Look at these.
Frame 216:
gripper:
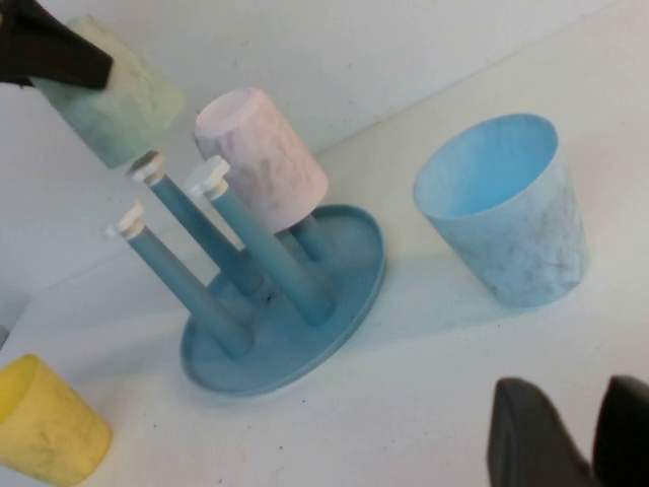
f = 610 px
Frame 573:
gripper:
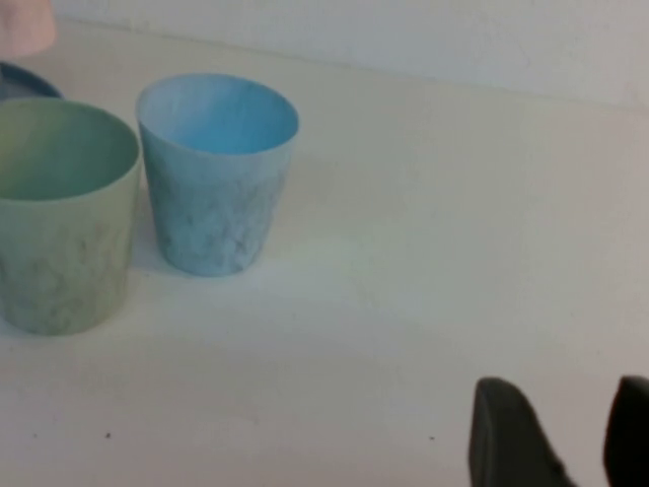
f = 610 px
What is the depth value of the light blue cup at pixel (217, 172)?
about 11.4 inches

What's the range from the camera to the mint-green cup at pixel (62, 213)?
about 9.5 inches

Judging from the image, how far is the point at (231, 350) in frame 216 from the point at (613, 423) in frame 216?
about 15.1 inches

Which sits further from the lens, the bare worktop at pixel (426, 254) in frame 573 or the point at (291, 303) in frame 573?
the bare worktop at pixel (426, 254) in frame 573

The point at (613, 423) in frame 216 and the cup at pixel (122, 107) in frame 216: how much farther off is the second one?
about 11.9 inches

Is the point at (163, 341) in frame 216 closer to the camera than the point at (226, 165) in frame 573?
nope

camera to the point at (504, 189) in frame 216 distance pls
about 14.7 inches

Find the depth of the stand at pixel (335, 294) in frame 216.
about 18.1 inches

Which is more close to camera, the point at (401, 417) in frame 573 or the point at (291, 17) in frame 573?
the point at (401, 417) in frame 573

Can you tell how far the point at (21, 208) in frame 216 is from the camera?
about 28.8 inches

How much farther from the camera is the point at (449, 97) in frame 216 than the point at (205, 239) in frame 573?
10.0 inches

